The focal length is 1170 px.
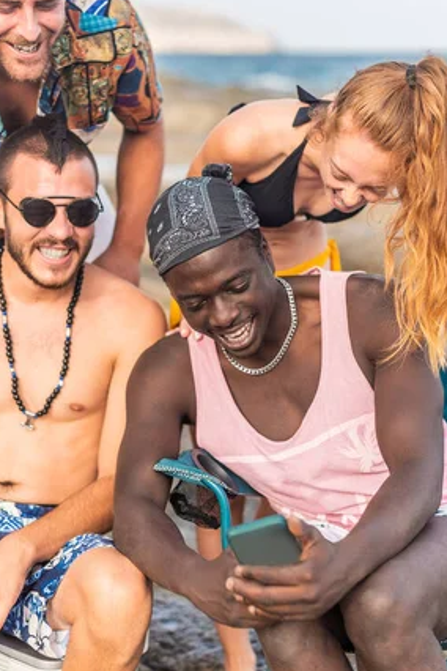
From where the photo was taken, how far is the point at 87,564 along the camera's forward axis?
2.81 meters

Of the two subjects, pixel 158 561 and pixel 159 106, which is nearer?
pixel 158 561

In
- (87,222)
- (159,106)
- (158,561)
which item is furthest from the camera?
(159,106)

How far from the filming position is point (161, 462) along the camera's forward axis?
9.35ft

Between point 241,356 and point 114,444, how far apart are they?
0.53 meters

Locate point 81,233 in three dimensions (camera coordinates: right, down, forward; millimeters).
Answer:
(-398, -284, 3250)

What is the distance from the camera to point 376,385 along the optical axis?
2.85m

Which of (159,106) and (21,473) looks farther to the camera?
(159,106)

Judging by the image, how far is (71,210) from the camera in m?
3.20

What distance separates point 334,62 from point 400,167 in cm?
4881

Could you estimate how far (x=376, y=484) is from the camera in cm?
295

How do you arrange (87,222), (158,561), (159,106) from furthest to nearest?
1. (159,106)
2. (87,222)
3. (158,561)

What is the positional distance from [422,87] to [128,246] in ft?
4.72

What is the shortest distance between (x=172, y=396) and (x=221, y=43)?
6264 cm

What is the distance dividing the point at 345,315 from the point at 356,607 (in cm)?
77

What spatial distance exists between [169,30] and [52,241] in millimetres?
59653

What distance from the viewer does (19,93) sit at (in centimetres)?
366

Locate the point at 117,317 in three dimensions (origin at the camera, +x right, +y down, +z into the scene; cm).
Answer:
(-31, -5, 336)

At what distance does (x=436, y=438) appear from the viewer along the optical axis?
9.01ft

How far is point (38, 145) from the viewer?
3275mm

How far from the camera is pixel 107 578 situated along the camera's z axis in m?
2.75

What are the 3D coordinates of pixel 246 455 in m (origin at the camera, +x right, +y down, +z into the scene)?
(0.06, 0.31, 2.98)
